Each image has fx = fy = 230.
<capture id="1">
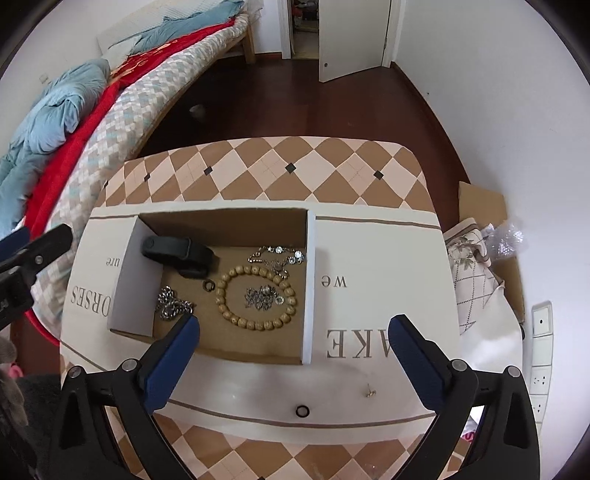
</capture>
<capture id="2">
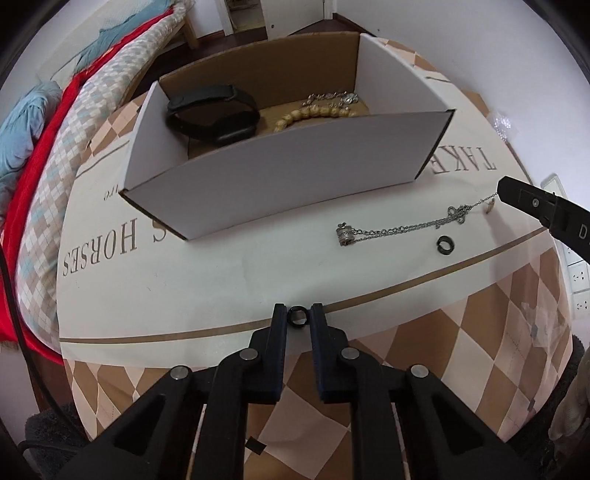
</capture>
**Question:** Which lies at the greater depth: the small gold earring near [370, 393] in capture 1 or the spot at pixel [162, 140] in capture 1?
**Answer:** That would be the spot at pixel [162, 140] in capture 1.

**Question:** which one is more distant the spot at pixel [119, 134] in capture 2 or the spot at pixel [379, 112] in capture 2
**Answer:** The spot at pixel [119, 134] in capture 2 is the farther one.

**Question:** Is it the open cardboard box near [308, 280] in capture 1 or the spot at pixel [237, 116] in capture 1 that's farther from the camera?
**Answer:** The more distant is the spot at pixel [237, 116] in capture 1.

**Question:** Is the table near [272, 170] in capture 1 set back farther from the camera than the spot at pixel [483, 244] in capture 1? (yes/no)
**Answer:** no

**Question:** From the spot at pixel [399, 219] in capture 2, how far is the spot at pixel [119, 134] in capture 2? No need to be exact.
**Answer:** Best guess: 35 centimeters.

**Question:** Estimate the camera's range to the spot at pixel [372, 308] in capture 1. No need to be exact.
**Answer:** 22 centimeters or so.

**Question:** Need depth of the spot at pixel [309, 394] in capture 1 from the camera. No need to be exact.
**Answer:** Around 19 centimeters.

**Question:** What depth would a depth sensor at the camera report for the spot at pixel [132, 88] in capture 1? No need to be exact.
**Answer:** 45 centimeters, roughly.

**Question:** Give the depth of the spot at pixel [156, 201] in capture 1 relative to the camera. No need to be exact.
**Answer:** 29 centimeters from the camera.

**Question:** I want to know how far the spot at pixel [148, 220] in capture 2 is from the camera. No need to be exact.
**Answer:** It's about 16 centimeters away.

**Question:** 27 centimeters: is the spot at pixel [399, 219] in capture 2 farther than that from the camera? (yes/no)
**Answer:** no

